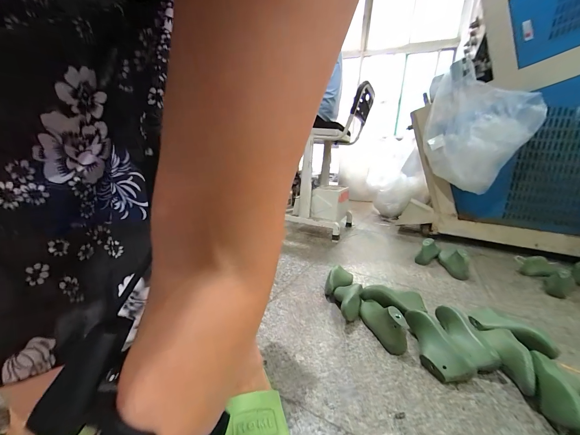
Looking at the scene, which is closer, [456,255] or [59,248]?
[59,248]

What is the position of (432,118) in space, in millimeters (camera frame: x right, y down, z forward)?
(771, -536, 1411)

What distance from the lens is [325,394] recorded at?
48.6 cm

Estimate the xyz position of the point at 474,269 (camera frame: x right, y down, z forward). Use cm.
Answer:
(76.1, 21.4, 107.6)

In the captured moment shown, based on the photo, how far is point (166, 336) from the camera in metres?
0.136

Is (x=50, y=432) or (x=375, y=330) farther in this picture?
(x=375, y=330)

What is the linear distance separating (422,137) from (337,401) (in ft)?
4.568

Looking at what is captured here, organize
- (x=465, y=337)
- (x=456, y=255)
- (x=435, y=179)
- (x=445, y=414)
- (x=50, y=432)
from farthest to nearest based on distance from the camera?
(x=435, y=179)
(x=456, y=255)
(x=465, y=337)
(x=445, y=414)
(x=50, y=432)

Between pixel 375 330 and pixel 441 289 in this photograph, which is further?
pixel 441 289

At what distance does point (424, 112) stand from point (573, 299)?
1079mm

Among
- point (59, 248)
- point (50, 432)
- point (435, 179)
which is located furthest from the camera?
point (435, 179)

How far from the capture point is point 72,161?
0.254 meters

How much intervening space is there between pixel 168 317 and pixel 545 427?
0.679m

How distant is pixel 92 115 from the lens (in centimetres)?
27.3

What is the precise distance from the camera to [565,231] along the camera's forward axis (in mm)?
1361

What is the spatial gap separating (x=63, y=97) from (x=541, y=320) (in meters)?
1.185

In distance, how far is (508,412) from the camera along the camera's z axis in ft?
1.576

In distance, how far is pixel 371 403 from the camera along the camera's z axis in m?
0.479

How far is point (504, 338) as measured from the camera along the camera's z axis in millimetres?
606

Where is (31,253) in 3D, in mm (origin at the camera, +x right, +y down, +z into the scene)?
(-230, 32, 232)

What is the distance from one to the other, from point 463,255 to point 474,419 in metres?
0.756

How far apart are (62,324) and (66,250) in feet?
0.242

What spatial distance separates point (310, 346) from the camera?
59.5cm
